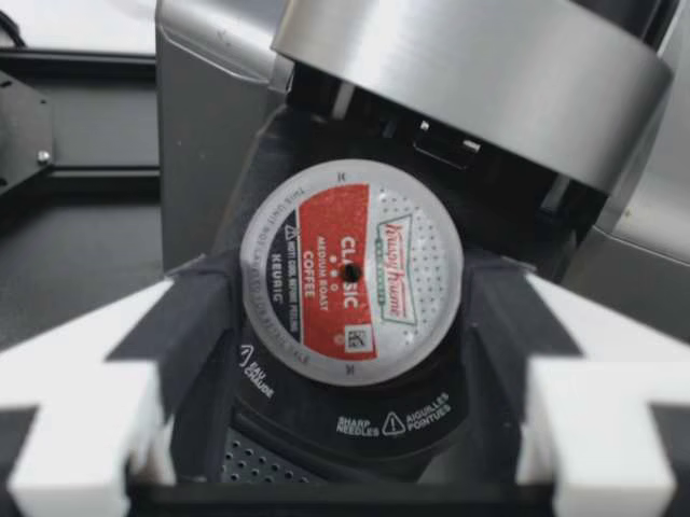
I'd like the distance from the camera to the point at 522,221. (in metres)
About 0.192 m.
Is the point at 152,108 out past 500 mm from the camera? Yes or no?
Yes.
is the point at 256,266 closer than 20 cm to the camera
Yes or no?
Yes.
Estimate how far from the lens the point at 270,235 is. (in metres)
About 0.122 m.
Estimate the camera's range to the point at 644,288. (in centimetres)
About 24.5 cm.
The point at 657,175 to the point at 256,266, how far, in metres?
About 0.164 m.
